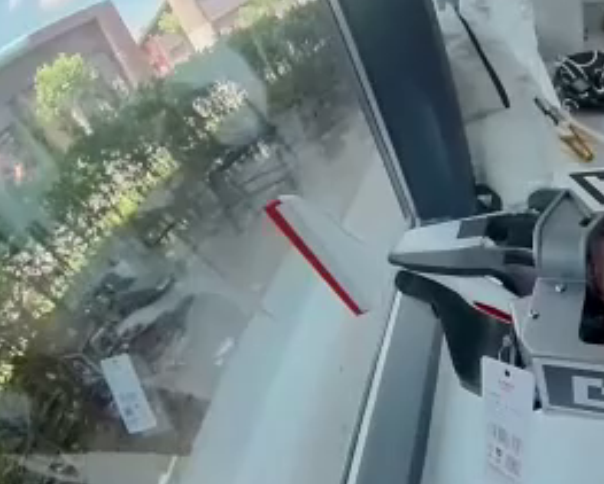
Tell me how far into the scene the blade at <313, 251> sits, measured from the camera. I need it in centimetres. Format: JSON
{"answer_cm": 29.8}
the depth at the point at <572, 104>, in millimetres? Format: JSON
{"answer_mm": 1526}
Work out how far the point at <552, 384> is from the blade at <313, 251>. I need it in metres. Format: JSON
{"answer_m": 0.211}
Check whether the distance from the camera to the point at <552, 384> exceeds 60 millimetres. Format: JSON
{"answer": true}
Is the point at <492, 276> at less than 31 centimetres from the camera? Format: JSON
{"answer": true}
